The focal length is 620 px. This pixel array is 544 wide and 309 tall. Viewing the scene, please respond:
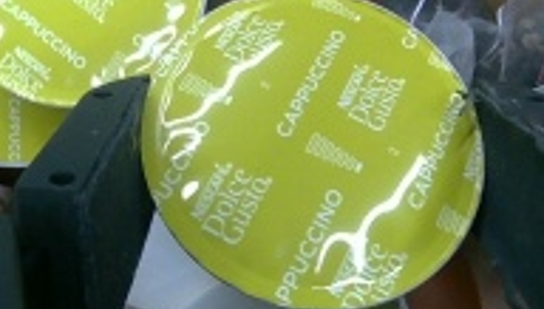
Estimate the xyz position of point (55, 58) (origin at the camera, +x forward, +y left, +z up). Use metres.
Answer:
(0.123, 0.044, 0.020)

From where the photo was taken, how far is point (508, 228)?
0.086 meters

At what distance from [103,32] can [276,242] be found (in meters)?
0.067

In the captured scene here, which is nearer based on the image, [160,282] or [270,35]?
[270,35]

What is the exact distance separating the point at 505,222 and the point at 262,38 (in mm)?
43

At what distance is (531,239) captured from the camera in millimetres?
82

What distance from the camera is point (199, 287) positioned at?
0.135 meters

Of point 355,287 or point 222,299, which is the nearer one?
point 355,287

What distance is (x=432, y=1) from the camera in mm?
164

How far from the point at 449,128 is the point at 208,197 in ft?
0.115

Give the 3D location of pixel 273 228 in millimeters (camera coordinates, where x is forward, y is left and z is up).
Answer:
(80, 0, -9)

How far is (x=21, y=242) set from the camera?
7.1 cm

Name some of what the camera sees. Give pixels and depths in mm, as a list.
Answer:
- round yellow-green foil capsule lids [307,140]: 84 mm

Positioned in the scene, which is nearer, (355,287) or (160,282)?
(355,287)

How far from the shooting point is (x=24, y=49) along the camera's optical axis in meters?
0.122

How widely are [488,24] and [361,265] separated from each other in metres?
0.101

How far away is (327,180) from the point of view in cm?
8.2

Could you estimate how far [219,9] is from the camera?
0.094 metres
